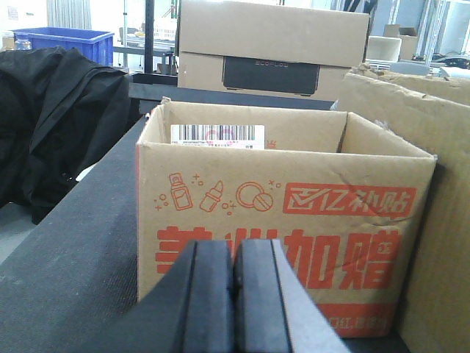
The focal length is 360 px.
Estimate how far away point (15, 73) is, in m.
1.024
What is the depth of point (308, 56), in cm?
91.5
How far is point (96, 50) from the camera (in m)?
1.466
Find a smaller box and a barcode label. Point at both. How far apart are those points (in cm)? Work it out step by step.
Smaller box: at (93, 44), depth ≈ 141.9 cm
Barcode label: at (236, 136), depth ≈ 39.2 cm
Offset across the image ≈ 67.7 cm
Depth offset = 141.9 - 39.2 = 102.7 cm
Total distance = √(offset across the image² + depth offset²) = √(67.7² + 102.7²) = 123.0 cm
